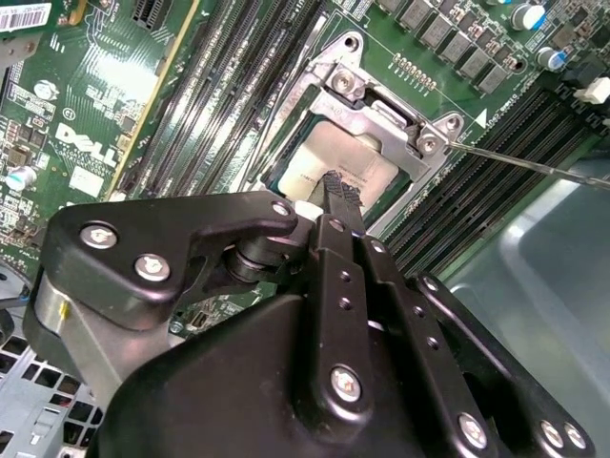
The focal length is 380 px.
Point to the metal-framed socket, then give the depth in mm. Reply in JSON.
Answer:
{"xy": [370, 96], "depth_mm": 152}

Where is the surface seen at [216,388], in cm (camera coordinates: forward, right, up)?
(5.8, -1.3, -2.5)

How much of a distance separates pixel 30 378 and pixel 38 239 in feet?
0.32

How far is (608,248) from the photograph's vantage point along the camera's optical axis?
0.490 feet

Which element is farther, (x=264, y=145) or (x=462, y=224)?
(x=462, y=224)

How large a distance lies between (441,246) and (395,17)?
112 mm

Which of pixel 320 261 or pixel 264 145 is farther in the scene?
pixel 264 145

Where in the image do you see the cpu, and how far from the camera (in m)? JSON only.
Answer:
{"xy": [360, 161], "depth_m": 0.164}

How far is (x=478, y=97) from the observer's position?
158mm

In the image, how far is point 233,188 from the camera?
17.6 centimetres

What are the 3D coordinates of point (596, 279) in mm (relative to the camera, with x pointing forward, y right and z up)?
(147, 116, -21)

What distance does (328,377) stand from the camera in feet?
0.20

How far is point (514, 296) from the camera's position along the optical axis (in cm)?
17.4

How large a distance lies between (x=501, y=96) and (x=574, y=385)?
0.378 ft

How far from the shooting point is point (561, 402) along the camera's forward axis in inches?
5.35

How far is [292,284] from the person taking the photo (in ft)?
0.37

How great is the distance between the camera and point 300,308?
3.35 inches

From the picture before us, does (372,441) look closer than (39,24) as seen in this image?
Yes

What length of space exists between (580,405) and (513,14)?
14.3 centimetres
